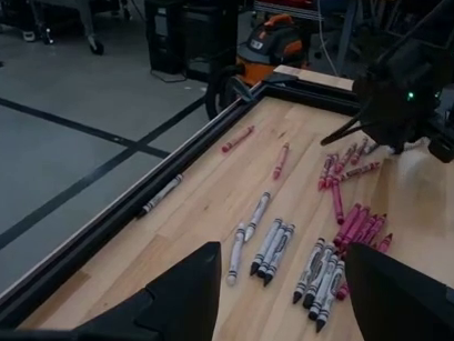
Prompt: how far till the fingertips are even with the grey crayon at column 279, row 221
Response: 0.286 m

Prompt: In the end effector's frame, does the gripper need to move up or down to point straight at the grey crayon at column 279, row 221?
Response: down

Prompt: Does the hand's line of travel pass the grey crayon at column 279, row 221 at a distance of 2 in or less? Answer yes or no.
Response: no

